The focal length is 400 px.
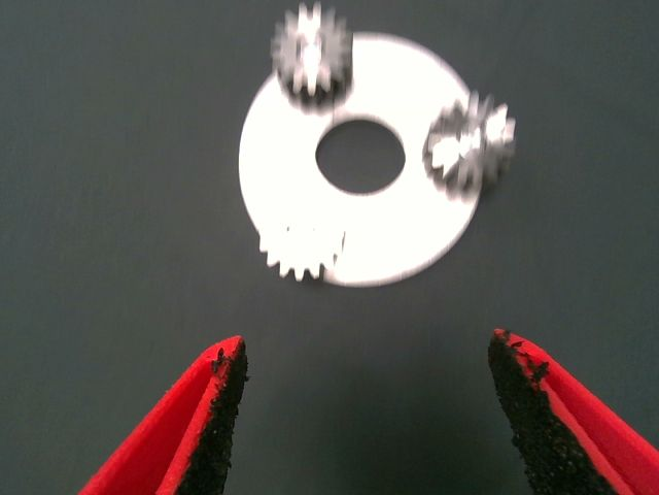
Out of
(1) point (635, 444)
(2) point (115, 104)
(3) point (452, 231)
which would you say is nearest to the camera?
(1) point (635, 444)

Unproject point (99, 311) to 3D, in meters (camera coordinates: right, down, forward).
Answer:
(-0.135, 0.040, 0.223)

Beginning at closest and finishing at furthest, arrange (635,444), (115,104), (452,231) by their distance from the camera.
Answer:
(635,444), (452,231), (115,104)

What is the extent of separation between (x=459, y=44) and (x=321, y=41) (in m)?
0.09

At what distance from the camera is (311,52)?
0.657 ft

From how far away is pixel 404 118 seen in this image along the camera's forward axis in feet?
0.73

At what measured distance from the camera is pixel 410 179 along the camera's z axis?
0.717 ft

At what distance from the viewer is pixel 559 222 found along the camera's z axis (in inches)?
8.61

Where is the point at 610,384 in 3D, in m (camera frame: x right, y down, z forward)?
(0.146, 0.075, 0.208)

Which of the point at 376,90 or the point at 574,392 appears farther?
the point at 376,90

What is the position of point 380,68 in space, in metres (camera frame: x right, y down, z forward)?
(0.026, -0.099, 0.226)

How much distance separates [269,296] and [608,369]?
0.19 meters

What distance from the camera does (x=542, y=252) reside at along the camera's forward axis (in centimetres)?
21.7

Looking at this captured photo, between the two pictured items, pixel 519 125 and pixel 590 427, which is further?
pixel 519 125

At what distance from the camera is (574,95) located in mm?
226

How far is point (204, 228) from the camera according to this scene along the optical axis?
22.6 centimetres

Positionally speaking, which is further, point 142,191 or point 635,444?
point 142,191

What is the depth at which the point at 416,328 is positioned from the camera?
21.5 centimetres

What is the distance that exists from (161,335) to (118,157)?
108mm

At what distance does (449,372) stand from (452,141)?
121mm

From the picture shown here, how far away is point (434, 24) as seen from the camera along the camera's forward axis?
0.23 meters

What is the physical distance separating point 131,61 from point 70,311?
0.504 feet

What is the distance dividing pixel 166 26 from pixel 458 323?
0.814 feet
